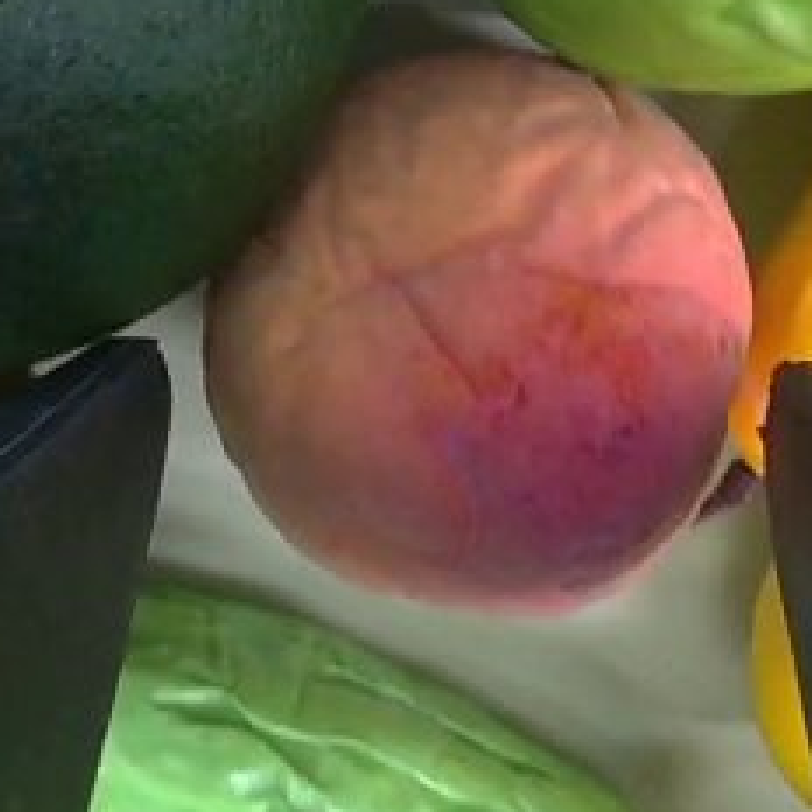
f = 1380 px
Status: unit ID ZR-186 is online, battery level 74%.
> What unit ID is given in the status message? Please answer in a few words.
Unit ID ZR-186
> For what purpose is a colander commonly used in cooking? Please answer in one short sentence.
A colander is used to drain liquid from food such as cooked pasta.
> The red-orange peach @ [481, 320] width?
2.2 in.
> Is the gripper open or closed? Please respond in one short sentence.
The gripper is open.
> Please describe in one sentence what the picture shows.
The picture shows a pink and orange peach-like fruit on a pale surface, surrounded by green and yellow-orange produce-like items, with dark gripper fingers at the left and right edges.
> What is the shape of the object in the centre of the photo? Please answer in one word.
Round
